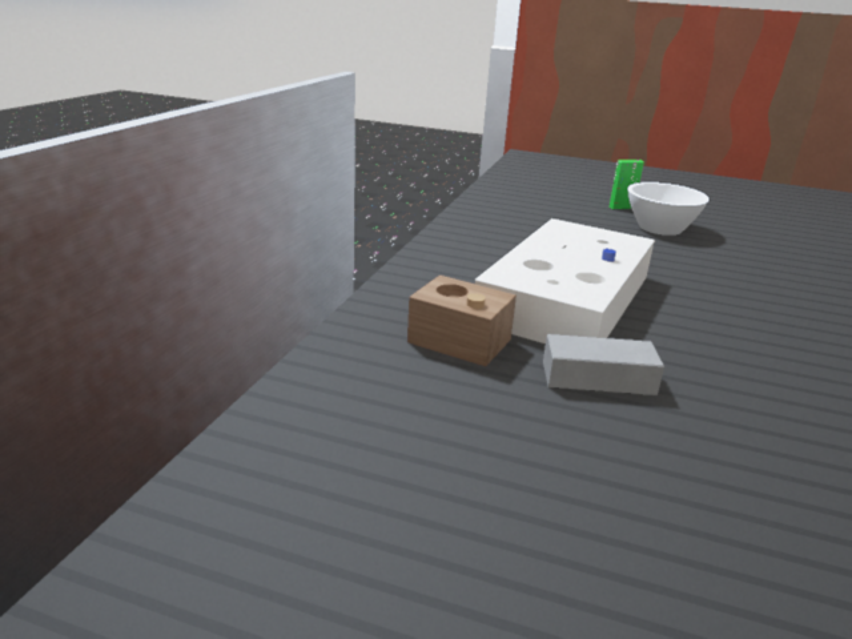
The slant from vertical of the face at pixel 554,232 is 90 deg.
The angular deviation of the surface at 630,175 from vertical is 0 deg.
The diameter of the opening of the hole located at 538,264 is 2.9 cm.
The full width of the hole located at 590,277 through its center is 2.7 cm.
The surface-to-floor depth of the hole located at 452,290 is 0.9 cm.
